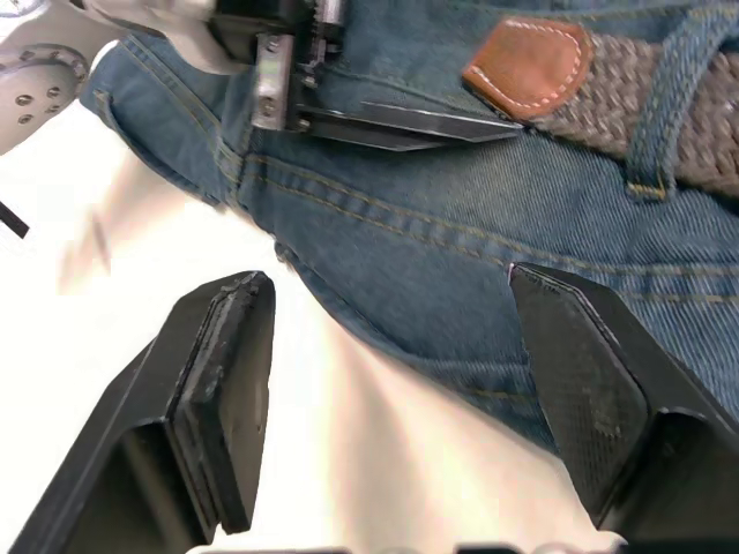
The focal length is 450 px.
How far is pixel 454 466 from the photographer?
14.1cm

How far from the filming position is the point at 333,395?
17.3 centimetres

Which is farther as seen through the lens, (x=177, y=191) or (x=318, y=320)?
(x=177, y=191)

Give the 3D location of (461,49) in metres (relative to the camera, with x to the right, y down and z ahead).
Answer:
(0.034, -0.082, 0.164)

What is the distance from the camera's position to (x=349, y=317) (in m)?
0.175

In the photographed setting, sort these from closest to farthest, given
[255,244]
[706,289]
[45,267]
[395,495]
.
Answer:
1. [706,289]
2. [395,495]
3. [255,244]
4. [45,267]

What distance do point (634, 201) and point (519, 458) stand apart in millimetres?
80

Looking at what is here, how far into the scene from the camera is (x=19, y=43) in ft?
0.582

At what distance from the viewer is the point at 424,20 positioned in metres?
0.172

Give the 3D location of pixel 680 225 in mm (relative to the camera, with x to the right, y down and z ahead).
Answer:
(80, -12, 114)

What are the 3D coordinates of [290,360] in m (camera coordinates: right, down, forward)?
(-0.033, 0.036, 0.190)

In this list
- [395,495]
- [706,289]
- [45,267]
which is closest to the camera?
[706,289]

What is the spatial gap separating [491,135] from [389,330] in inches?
2.95

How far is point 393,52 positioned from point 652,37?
0.087 m

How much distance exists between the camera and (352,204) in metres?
0.176

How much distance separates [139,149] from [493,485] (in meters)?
0.264

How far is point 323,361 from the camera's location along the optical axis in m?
0.181

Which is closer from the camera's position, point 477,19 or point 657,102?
point 657,102

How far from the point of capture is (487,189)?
14.8 cm

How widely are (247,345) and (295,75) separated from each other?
0.374 feet

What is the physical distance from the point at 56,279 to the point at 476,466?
12.58 inches

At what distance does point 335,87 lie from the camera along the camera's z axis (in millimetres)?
175

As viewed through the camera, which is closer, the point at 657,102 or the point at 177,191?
the point at 657,102
